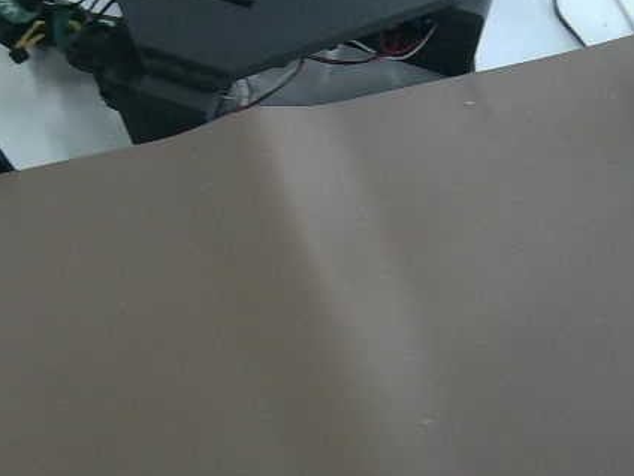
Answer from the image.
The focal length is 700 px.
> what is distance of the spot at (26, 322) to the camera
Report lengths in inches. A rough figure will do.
The camera is 15 in from the spot at (26, 322).
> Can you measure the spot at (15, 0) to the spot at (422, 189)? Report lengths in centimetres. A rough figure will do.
Somewhere around 34 cm.
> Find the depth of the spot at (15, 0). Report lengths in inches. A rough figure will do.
Roughly 21 in.
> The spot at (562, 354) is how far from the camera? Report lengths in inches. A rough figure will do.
Close to 15 in.
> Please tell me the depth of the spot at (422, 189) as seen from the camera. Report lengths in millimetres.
433 mm from the camera.
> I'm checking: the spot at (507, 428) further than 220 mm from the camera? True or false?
true
